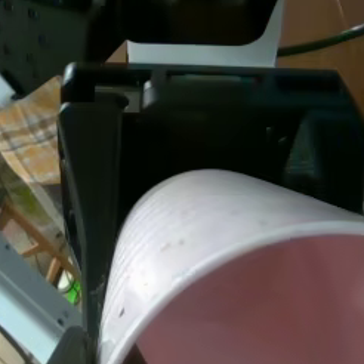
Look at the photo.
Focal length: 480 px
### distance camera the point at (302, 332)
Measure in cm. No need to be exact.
Around 14 cm

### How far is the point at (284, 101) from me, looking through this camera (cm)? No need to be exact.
Around 17 cm

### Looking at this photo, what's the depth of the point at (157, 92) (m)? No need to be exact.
Around 0.16 m

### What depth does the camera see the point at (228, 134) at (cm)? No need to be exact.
Around 17 cm

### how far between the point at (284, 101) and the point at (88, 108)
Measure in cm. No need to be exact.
Around 7 cm

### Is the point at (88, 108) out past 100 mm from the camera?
Yes

